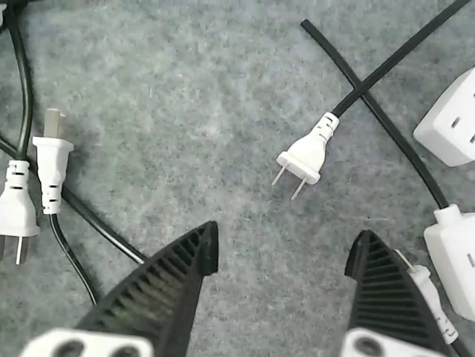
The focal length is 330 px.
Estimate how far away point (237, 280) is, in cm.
17.9
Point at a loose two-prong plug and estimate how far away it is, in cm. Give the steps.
Pixel: (304, 158)
Opposite edges: (296, 141), (320, 168)
Apparent span = √((320 - 296)² + (168 - 141)²) = 36 px
Real span ≈ 1.9 cm
Distance = focal length × real span / apparent span = 330 × 1.9 / 36 = 17.4 cm
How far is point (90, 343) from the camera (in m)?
0.072
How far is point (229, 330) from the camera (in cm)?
17.6
